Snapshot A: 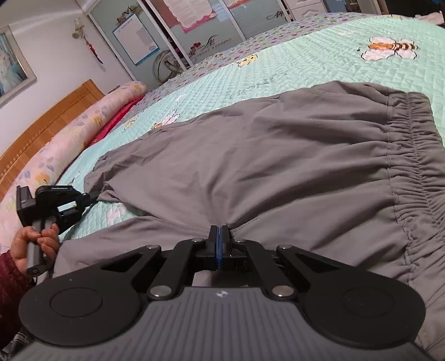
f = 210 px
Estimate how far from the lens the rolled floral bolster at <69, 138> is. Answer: 1005 millimeters
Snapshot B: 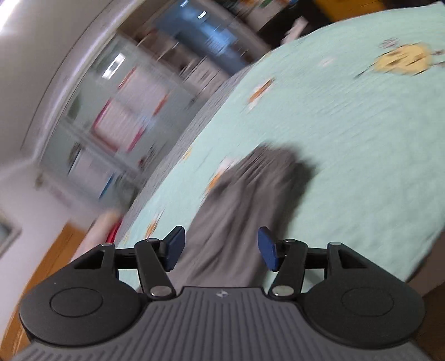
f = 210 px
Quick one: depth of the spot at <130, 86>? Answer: 2215 millimeters
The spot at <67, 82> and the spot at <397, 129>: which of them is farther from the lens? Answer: The spot at <67, 82>
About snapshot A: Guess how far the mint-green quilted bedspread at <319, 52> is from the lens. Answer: 352 millimeters
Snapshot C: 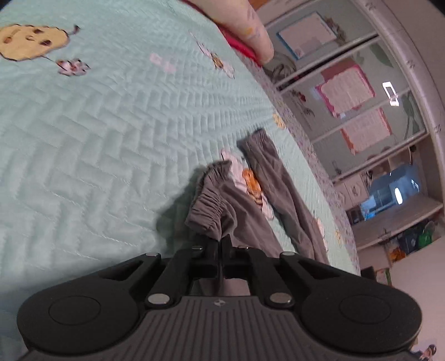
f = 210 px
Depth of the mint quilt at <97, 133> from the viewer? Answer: 145 millimeters
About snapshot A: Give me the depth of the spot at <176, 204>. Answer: 186 millimeters
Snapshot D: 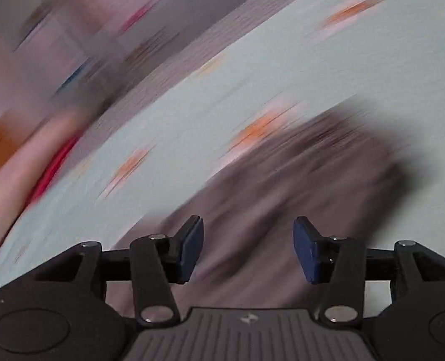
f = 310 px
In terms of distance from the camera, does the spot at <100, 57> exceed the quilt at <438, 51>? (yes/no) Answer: Yes
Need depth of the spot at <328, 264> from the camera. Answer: 95 millimeters
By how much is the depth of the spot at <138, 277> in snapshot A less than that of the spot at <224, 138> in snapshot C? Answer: 266 millimeters
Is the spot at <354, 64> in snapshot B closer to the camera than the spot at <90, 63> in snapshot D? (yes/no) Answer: Yes
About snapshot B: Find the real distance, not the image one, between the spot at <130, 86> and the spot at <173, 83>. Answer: 558 millimeters
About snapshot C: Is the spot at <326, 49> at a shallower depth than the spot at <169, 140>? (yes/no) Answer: No
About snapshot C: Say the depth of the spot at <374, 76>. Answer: 1626 millimeters
